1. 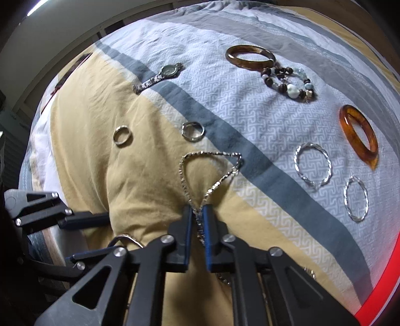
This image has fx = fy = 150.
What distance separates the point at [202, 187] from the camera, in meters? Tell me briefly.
0.111m from the camera.
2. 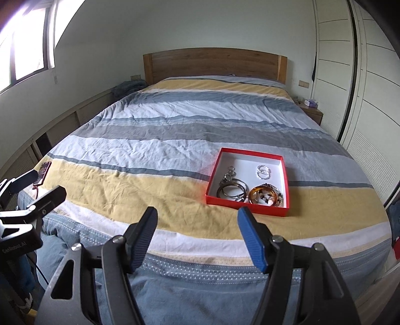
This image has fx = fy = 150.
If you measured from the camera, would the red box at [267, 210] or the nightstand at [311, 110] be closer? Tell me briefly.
It looks like the red box is nearer.
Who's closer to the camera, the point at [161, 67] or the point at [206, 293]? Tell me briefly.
The point at [206, 293] is closest.
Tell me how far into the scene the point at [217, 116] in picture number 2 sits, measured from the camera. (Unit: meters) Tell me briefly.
Its depth is about 0.791m.
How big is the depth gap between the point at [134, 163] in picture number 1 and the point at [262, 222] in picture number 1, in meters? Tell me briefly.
I'd say 0.029m.
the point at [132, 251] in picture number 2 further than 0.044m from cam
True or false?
True.
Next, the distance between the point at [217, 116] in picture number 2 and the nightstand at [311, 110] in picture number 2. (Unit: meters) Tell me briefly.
About 1.470m.
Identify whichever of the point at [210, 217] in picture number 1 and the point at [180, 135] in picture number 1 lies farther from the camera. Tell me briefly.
The more distant is the point at [180, 135] in picture number 1.
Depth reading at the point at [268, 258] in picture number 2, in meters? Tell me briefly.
Estimated at 0.063m.
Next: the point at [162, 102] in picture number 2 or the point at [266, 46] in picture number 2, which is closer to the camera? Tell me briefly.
the point at [162, 102] in picture number 2
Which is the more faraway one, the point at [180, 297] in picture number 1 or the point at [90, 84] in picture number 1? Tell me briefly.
The point at [90, 84] in picture number 1.
